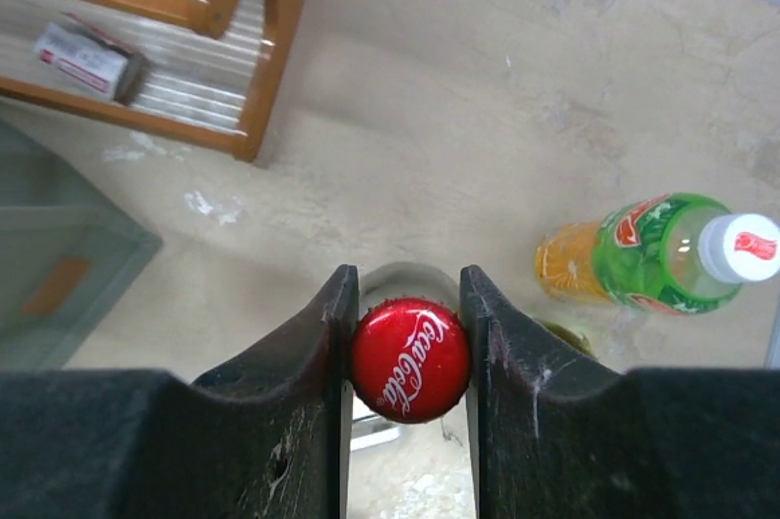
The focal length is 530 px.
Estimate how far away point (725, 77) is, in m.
0.471
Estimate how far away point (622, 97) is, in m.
0.461
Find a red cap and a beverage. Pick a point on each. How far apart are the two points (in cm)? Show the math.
Red cap: pixel (420, 349), depth ~ 8.8 cm
Beverage: pixel (673, 252), depth ~ 25.0 cm
Offset in the image plane ~ 12.2 cm
Depth offset = 25.0 - 8.8 = 16.2 cm
Distance = sqrt(offset in the image plane**2 + depth offset**2) = sqrt(12.2**2 + 16.2**2) = 20.3 cm
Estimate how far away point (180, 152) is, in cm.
42.8
